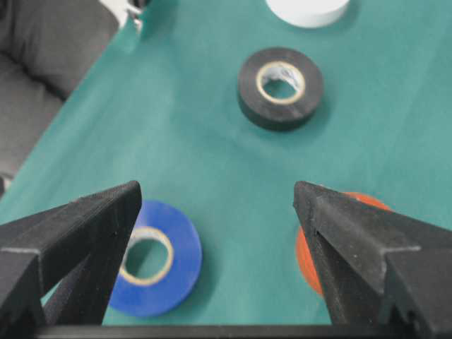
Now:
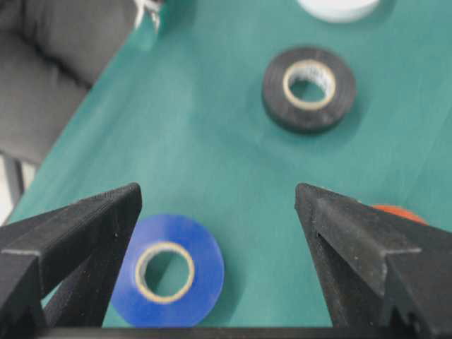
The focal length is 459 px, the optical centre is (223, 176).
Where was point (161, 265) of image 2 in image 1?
[141, 250]
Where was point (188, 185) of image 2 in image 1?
[167, 177]
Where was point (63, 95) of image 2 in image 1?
[49, 110]
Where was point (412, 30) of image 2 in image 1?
[376, 36]
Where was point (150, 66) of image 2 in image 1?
[131, 69]
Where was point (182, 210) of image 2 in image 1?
[162, 201]
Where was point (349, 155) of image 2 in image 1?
[320, 149]
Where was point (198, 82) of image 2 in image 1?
[177, 83]
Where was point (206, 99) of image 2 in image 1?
[185, 98]
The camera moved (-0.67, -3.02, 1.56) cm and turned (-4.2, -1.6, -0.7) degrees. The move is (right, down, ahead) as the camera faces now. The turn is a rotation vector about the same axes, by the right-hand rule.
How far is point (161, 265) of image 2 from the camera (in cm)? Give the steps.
Match in image 1: (141, 250)
Lens distortion: small
With the camera's turn undone = (141, 250) rotated by (4.2, 1.6, 0.7) degrees = (154, 215)
Shift in y = 215 − 265 = -50 px
Pixels from centre = 215 − 176 = 39 px
Depth = (focal length × move down − pixels from centre × move ahead) ÷ shift = (459 × (-3.02) − 39 × 1.56) ÷ (-50) = (-1386.18 − 60.84) ÷ (-50) = -1447.02 ÷ (-50) = 28.9 cm
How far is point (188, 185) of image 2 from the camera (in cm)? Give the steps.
Match in image 1: (167, 177)
Lens distortion: small
With the camera's turn undone = (167, 177) rotated by (4.2, 1.6, 0.7) degrees = (180, 143)
Shift in y = 143 − 185 = -42 px
Pixels from centre = 143 − 176 = -33 px
Depth = (focal length × move down − pixels from centre × move ahead) ÷ shift = (459 × (-3.02) − (-33) × 1.56) ÷ (-42) = (-1386.18 − (-51.48)) ÷ (-42) = -1334.7 ÷ (-42) = 31.8 cm
